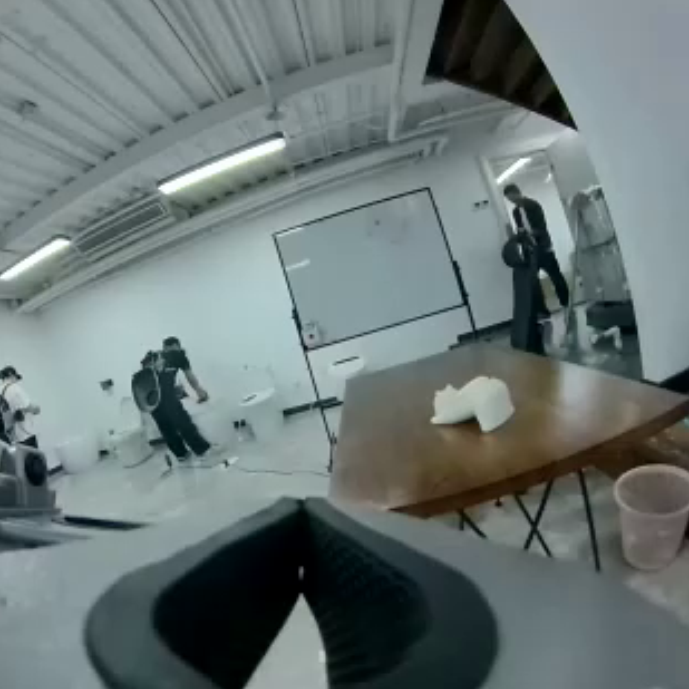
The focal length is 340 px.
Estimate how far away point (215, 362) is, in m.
4.045
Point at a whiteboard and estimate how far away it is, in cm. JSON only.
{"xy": [362, 268], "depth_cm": 235.1}
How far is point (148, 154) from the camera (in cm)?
241.3
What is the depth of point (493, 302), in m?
3.650
